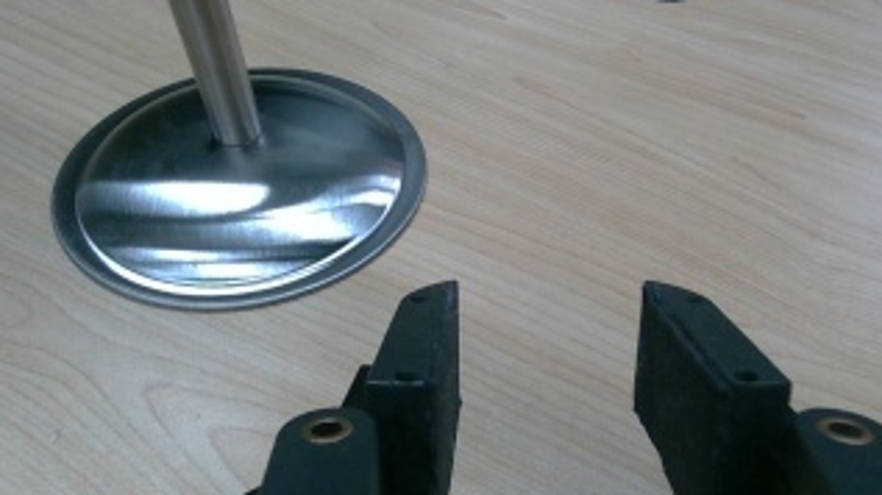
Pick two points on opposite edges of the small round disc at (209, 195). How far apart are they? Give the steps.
Physical size ≈ 14.4 cm
Opposite edges: (53, 220), (424, 161)
Size in the image = √((424 − 53)² + (220 − 161)²) = 376 px
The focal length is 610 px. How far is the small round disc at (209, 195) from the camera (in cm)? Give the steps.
Depth = focal length × physical size ÷ size in the image = 610 × 14.4 ÷ 376 = 23.4 cm
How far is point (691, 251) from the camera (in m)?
0.246
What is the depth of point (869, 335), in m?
0.227
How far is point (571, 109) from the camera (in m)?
0.299
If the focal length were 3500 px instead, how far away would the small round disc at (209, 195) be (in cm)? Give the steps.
Depth = focal length × physical size ÷ size in the image = 3500 × 14.4 ÷ 376 = 134.0 cm
